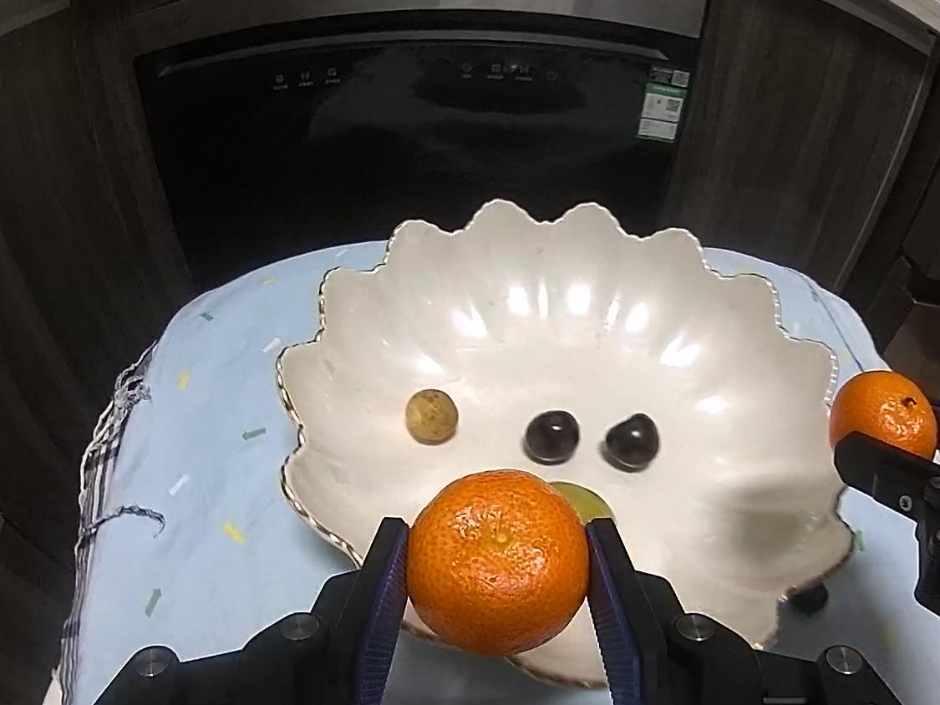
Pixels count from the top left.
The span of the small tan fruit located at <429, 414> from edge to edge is 1 in.
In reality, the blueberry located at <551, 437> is 1 in wide.
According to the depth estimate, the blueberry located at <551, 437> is 10 in from the camera.
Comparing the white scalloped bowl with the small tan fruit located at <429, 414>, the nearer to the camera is the small tan fruit.
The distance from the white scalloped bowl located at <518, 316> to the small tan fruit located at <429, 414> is 4 in.
